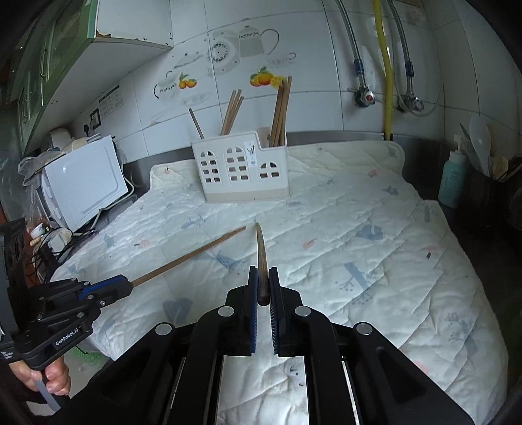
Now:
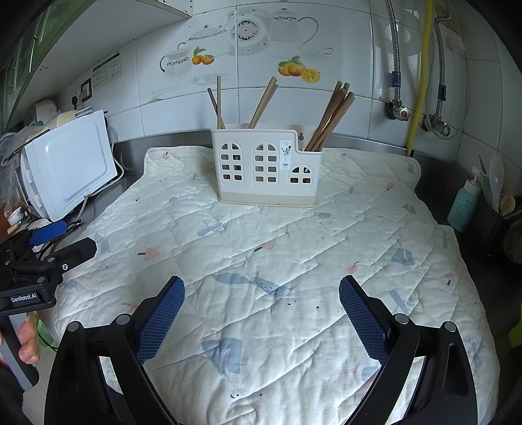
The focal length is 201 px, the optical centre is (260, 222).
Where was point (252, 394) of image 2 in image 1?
hidden
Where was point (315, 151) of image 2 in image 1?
[277, 146]
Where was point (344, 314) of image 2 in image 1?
[289, 283]
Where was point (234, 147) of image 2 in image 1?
[209, 154]
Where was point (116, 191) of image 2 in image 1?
[127, 204]
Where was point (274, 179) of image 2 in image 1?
[246, 176]
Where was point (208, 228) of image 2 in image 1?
[191, 222]
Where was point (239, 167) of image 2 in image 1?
[216, 171]
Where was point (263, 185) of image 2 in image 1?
[237, 183]
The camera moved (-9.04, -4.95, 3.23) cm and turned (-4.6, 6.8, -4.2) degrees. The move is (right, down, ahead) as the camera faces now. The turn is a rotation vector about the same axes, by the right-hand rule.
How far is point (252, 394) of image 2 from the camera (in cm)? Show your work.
Same point in image 1: hidden, so can't triangulate
Estimated depth ≈ 12.8 cm
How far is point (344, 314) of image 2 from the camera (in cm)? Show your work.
Same point in image 1: (289, 283)
Lens distortion: too large to triangulate
Estimated depth ≈ 19.1 cm
